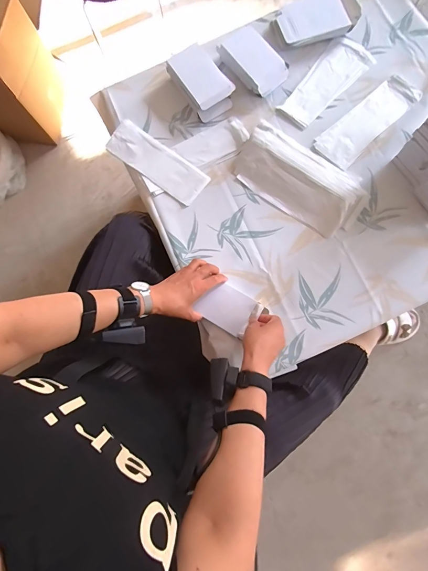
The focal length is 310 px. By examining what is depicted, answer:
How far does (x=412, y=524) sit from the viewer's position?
1034 millimetres

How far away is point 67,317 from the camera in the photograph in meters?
0.428

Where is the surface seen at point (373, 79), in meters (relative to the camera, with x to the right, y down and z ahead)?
(0.386, -0.497, 0.744)

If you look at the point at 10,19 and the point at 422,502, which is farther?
the point at 422,502

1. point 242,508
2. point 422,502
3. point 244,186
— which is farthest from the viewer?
point 422,502

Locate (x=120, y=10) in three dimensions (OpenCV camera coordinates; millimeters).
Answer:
(-422, -1245, 1397)

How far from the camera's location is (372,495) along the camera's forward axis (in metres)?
1.018

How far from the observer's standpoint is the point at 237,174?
27.90 inches

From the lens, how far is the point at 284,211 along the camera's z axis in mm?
694

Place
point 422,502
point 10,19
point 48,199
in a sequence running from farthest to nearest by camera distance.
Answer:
1. point 48,199
2. point 422,502
3. point 10,19

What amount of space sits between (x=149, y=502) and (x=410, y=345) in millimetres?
1110

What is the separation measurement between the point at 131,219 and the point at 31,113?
0.854m

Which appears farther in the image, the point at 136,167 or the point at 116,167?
the point at 116,167

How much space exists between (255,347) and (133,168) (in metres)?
0.509

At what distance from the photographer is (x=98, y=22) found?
1.364m

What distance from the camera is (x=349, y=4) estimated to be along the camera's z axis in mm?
733

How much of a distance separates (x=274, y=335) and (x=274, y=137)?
0.441 metres

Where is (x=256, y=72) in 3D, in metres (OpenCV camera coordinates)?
(0.096, -0.479, 0.694)

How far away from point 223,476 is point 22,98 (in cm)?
133.0

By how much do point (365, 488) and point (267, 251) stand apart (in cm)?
90.7

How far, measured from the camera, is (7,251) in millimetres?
1243

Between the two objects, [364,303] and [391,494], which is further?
[391,494]

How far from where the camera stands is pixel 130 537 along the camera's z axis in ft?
0.788
